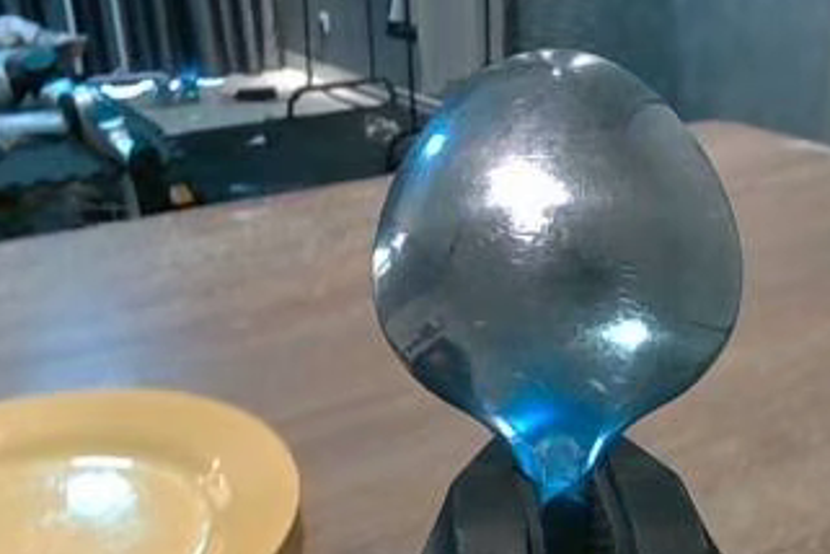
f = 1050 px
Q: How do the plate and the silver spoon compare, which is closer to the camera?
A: The silver spoon.
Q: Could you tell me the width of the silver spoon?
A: 1.7 in.
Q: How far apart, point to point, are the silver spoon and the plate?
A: 14.2 in.
